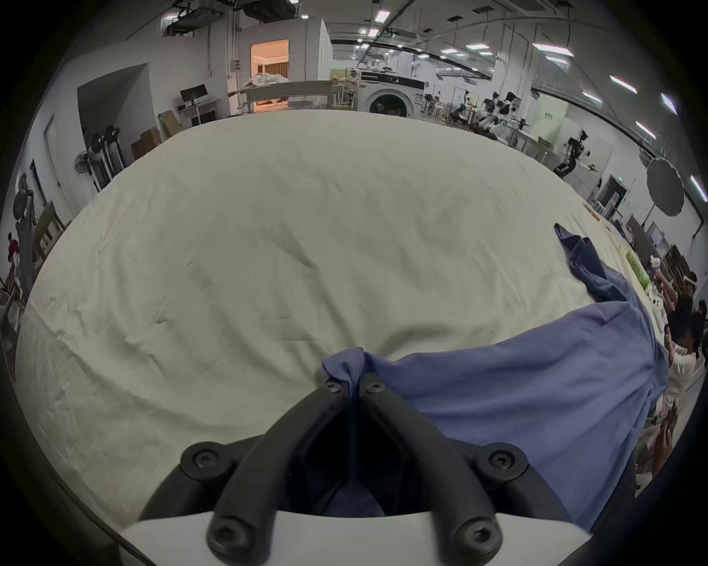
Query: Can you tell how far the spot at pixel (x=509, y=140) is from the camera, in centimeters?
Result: around 347.5 cm
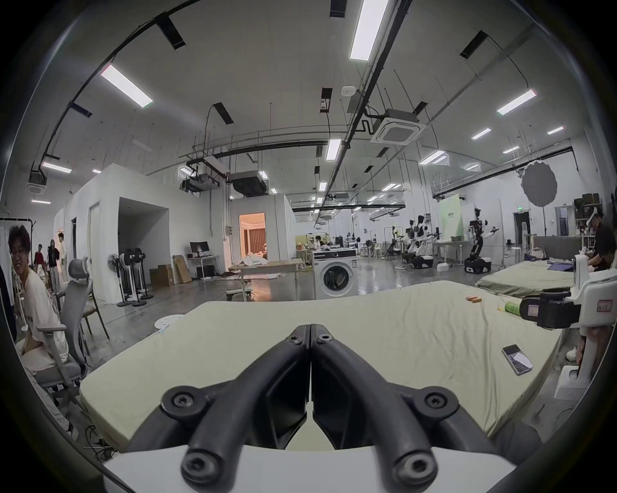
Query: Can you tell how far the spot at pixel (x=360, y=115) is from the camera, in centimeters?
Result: around 315.0 cm
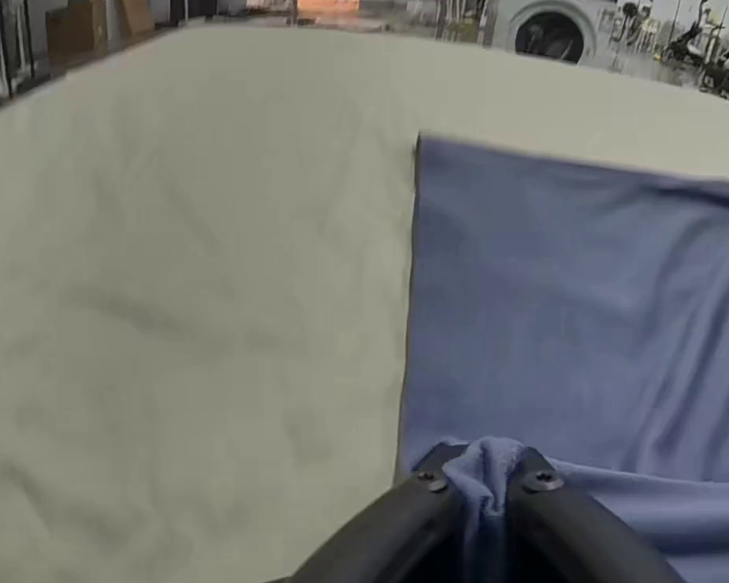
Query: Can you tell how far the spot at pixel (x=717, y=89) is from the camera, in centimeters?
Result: around 381.5 cm
